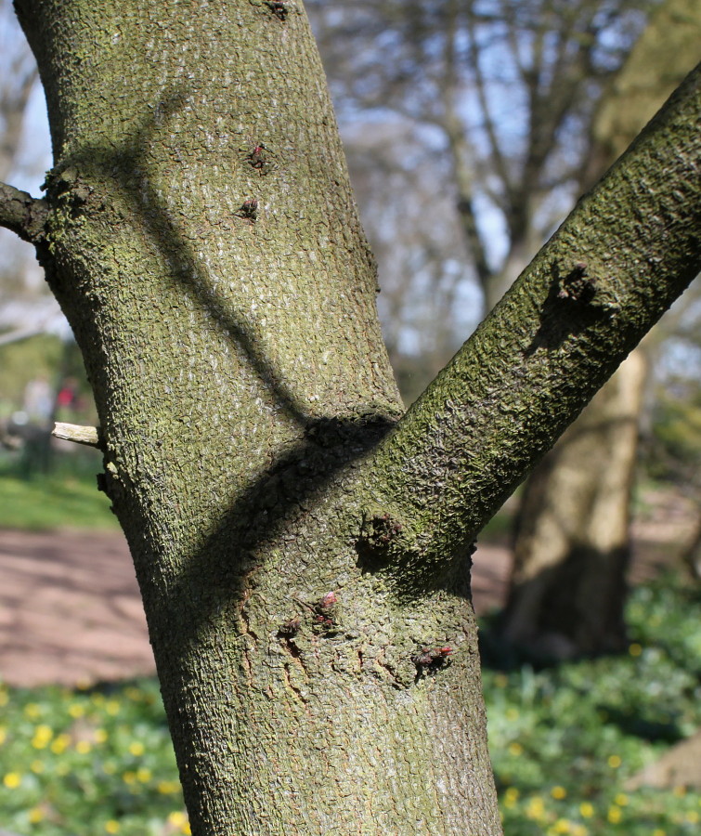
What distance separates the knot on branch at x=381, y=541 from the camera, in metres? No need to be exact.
0.76
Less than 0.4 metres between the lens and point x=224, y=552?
No.
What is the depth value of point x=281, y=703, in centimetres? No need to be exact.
75
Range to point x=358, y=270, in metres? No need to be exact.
0.80
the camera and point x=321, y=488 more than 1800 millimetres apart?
No.
